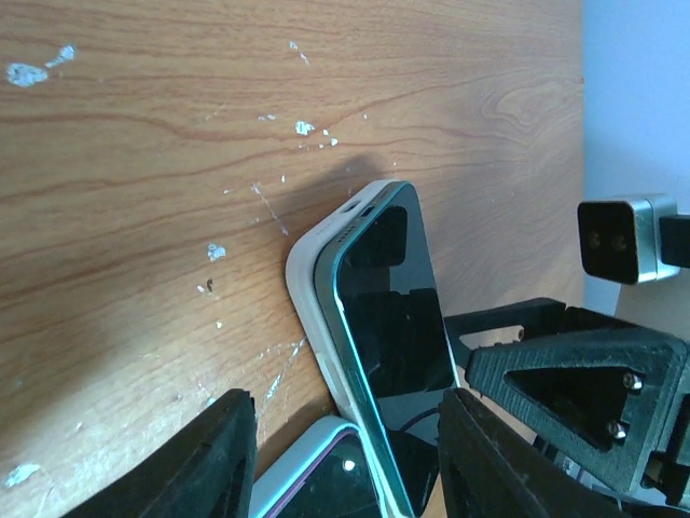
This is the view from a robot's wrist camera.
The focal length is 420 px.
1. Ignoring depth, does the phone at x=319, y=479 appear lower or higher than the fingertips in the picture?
In the picture, the phone at x=319, y=479 appears lower than the fingertips.
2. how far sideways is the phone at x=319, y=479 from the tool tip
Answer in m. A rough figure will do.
0.01 m left or so.
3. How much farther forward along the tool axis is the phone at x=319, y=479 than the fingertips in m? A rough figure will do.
Roughly 0.03 m.
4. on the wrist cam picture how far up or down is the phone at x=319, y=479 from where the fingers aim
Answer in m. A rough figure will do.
Nudge it 0.06 m down.
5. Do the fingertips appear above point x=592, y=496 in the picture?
Yes.
